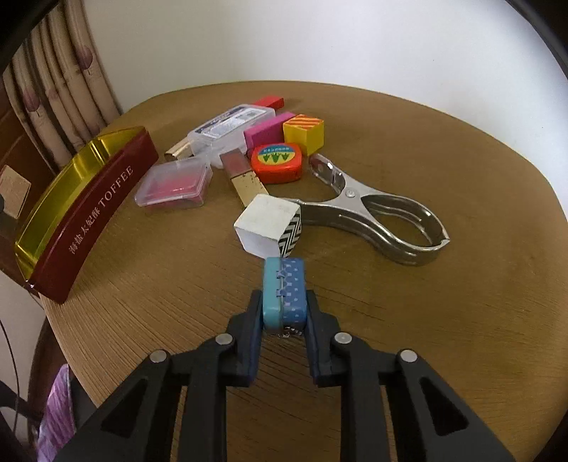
Input: Is the tabletop at pixel (426,302) further back in the scene than the surface at (211,199)? Reply YES or NO. If it isn't there, say "unknown".
Output: NO
Input: Who is nearer to the camera, the surface at (247,367) or the surface at (120,225)? Reply in plain English.
Output: Of the surface at (120,225) and the surface at (247,367), the one nearer the lens is the surface at (247,367).
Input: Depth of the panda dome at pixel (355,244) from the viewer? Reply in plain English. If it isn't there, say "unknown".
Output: unknown
Input: what is distance of the surface at (338,147) to the camera
Reply in plain English.
Output: The range from the camera to the surface at (338,147) is 21.6 cm.
Input: Point to a pink block, then give the depth in centimetres. If it isn't there, say "unknown".
Output: (268,133), 20.2 cm
